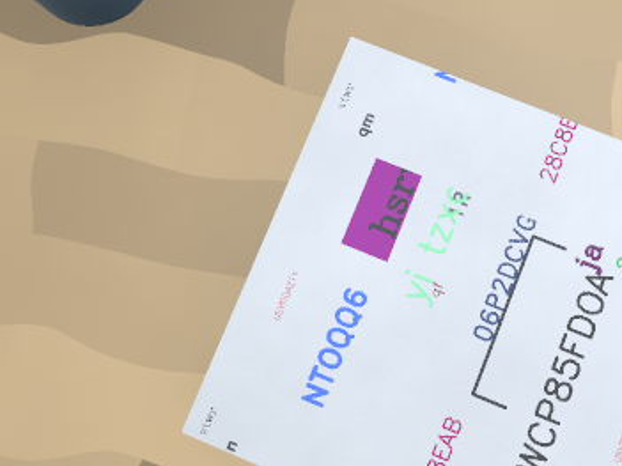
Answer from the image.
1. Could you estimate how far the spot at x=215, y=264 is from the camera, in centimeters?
Estimated at 29.2cm.
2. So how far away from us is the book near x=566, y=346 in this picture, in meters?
It's 0.258m away.
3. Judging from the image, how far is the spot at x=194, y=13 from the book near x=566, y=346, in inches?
Best guess: 7.0in.
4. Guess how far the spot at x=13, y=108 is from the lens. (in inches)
Roughly 12.0in from the viewpoint.
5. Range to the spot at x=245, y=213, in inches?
11.6in from the camera.
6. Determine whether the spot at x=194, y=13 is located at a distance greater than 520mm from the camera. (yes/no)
no
